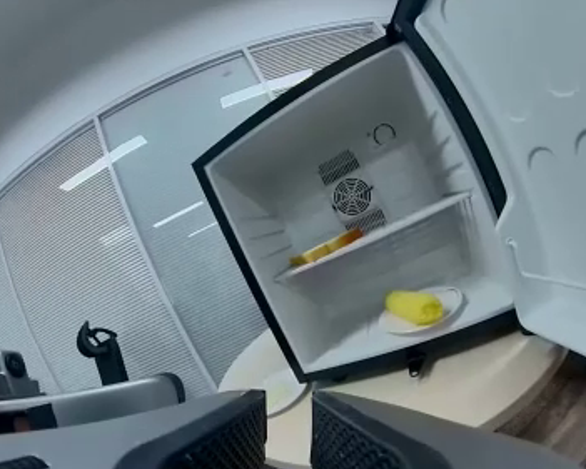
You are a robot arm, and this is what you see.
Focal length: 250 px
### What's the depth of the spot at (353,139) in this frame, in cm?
It's 54 cm away.

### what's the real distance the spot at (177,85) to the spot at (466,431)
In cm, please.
Straight line: 201 cm.

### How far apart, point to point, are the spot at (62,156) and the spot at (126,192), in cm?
Best guess: 65 cm.

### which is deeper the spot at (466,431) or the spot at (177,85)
It's the spot at (177,85).

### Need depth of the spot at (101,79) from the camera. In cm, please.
Looks like 147 cm.

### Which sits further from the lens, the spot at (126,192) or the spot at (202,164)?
The spot at (126,192) is further away.

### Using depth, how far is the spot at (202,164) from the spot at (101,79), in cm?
They're about 193 cm apart.

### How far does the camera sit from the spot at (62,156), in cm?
The spot at (62,156) sits about 139 cm away.

